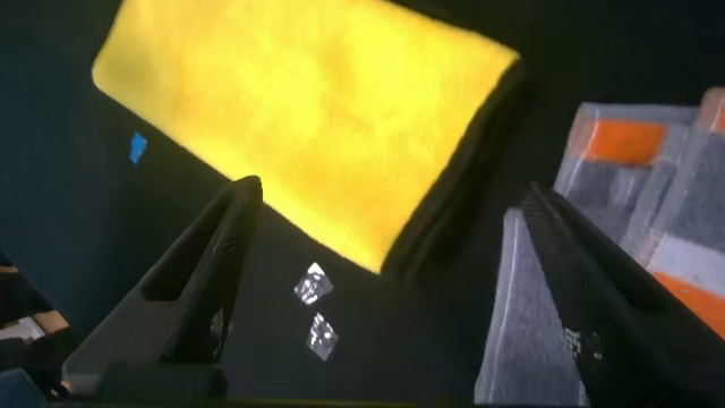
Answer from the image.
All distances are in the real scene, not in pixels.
- spatial distance pixel (263, 23) to pixel (542, 236): 0.209 m
- farther target (pixel (202, 388), pixel (409, 158)): pixel (409, 158)
- pixel (645, 298) → pixel (113, 328) length: 0.109 m
- pixel (645, 298) observed depth: 0.077 m
